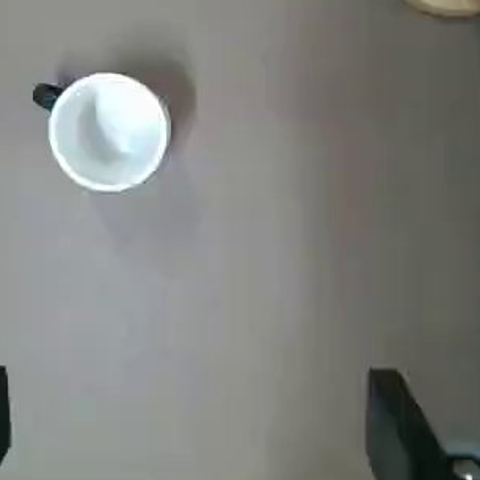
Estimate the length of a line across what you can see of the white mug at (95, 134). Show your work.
Physical span ≈ 10.3 cm
Edges: (51, 142), (170, 121)
Apparent span = √((170 - 51)² + (142 - 121)²) = 121 px
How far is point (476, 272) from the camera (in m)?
0.59
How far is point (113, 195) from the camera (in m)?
0.59
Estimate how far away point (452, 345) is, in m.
0.60
